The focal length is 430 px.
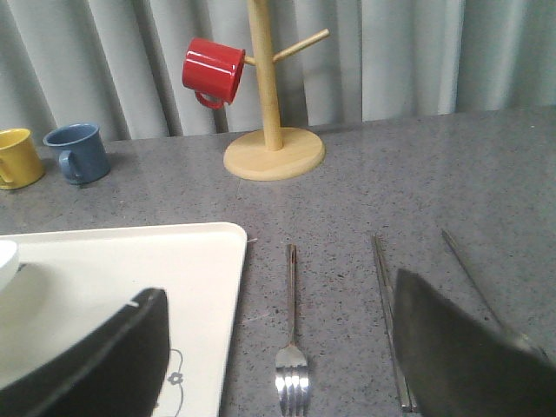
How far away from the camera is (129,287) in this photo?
42.3 cm

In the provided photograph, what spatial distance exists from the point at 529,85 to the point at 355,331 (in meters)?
0.544

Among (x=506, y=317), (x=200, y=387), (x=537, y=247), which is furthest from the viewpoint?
(x=537, y=247)

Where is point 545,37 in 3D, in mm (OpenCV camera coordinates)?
(398, -237, 635)

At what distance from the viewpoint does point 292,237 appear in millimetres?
464

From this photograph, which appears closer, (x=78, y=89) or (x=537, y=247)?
(x=537, y=247)

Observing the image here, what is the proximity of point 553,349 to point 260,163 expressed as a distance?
387 millimetres

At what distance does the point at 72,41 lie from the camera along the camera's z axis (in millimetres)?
674

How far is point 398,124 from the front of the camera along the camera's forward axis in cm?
67.0

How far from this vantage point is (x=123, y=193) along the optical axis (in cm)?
58.3

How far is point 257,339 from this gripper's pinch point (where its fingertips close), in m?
0.256

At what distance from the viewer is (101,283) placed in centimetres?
43.0

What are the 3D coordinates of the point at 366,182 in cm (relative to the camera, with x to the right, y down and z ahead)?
(11.5, -2.1, 54.1)

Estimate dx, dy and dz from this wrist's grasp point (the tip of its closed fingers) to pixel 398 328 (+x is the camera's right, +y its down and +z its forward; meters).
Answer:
(0.030, 0.003, -0.002)

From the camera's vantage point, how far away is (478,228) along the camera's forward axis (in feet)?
1.452

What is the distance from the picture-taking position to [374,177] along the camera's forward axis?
54.6cm

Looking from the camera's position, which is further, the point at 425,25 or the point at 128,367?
the point at 425,25

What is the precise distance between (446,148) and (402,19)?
0.642 feet

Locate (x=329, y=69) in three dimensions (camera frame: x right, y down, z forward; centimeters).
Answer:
(8.4, -20.1, 66.5)

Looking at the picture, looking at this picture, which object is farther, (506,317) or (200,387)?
(506,317)

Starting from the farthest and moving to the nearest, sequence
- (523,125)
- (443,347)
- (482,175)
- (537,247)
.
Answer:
(523,125) → (482,175) → (537,247) → (443,347)

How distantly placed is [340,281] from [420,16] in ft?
1.424

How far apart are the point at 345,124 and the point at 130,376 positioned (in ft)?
2.089

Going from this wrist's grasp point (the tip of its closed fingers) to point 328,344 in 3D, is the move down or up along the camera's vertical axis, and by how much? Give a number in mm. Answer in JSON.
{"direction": "down", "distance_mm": 86}

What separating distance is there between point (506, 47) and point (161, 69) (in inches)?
20.84

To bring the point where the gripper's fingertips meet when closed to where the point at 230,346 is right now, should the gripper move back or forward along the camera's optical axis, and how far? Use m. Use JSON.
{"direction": "forward", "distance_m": 0.239}

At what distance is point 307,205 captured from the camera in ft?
1.676
